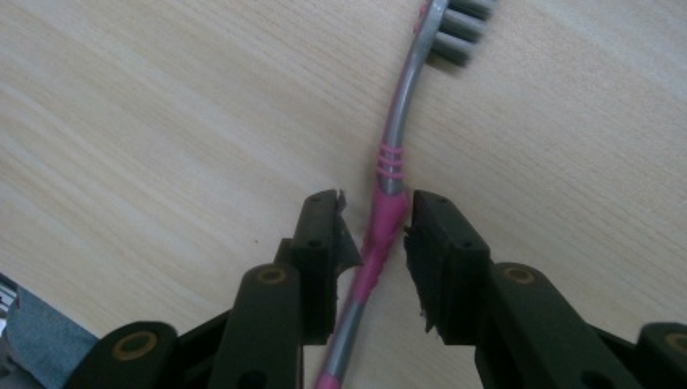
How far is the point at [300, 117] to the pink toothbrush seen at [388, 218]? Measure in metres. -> Around 0.043 metres.
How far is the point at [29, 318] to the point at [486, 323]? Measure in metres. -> Around 0.195 metres.
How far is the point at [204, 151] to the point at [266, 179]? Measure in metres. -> Around 0.024 metres.
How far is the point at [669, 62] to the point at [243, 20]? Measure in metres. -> Around 0.121 metres.
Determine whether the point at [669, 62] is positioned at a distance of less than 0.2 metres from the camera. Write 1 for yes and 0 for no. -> 1
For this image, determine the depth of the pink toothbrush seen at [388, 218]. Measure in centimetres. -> Around 10.3 centimetres.
